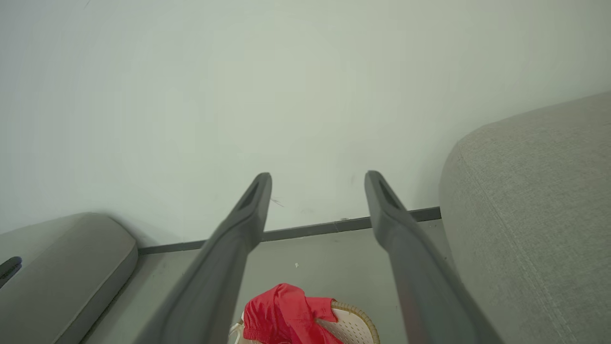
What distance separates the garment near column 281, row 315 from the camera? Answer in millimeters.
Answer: 471 mm
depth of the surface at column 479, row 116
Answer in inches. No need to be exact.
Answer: 18 in
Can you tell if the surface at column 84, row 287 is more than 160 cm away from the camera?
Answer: nope
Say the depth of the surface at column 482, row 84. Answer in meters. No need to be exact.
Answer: 0.43 m
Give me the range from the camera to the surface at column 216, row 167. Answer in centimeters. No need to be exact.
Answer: 69 cm
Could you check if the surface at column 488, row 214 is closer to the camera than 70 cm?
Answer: yep
